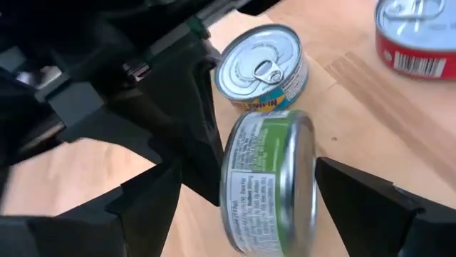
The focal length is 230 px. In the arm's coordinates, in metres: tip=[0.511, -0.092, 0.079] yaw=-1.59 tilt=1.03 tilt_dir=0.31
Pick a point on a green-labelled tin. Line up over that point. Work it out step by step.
Green-labelled tin: at (267, 178)
Going straight down, the gripper lands at: (251, 171)
Gap right in the picture: about 0.009 m
Gap up in the picture: about -0.007 m
Picture right, in the arm's axes = (cos(yaw), sin(yaw)) = (cos(-1.59), sin(-1.59)) = (-0.019, -1.000)
Picture up, in the arm's axes = (-sin(yaw), cos(yaw)) = (1.000, -0.019)
Move = gap right * picture right + gap up * picture up = 0.009 * (-0.019, -1.000) + (-0.007) * (1.000, -0.019) = (-0.007, -0.009) m
New position = tip + move = (0.511, -0.092) + (-0.007, -0.009) = (0.504, -0.101) m
Distance to move = sqrt((-0.007)^2 + (-0.009)^2) = 0.011 m
Already lined up (within 0.02 m)? 0.011 < 0.02, so yes
